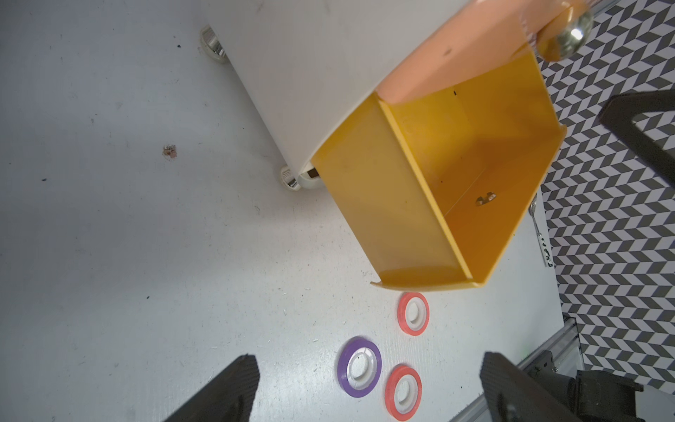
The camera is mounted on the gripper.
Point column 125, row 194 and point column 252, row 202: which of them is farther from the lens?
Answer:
Out of point column 125, row 194 and point column 252, row 202, the one further from the camera is point column 252, row 202.
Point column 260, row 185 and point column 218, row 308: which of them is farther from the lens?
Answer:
Out of point column 260, row 185 and point column 218, row 308, the one further from the camera is point column 260, row 185.
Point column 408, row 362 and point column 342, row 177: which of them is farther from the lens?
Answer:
Out of point column 408, row 362 and point column 342, row 177, the one further from the camera is point column 408, row 362.
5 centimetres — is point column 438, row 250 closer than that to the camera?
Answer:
no
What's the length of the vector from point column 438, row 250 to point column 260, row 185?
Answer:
The estimated distance from point column 260, row 185 to point column 438, row 250 is 18.4 centimetres.
